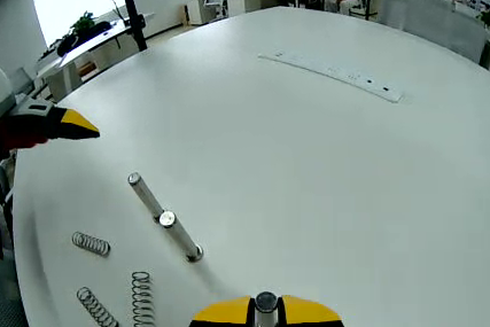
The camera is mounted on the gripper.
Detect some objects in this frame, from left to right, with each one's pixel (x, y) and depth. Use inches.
- metal coil spring: [98, 246], 7.6 in
- white power strip: [352, 77], 15.0 in

